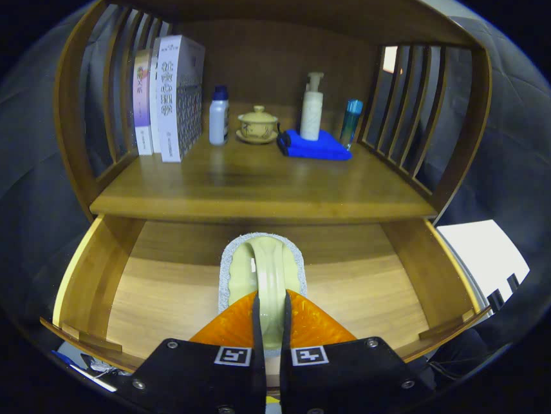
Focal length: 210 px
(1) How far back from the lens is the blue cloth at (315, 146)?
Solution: Approx. 397 mm.
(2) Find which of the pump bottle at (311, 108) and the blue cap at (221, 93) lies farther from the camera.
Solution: The pump bottle.
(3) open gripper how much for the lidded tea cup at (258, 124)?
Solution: Approx. 74 mm.
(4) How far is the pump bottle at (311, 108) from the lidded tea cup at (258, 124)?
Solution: Approx. 124 mm.
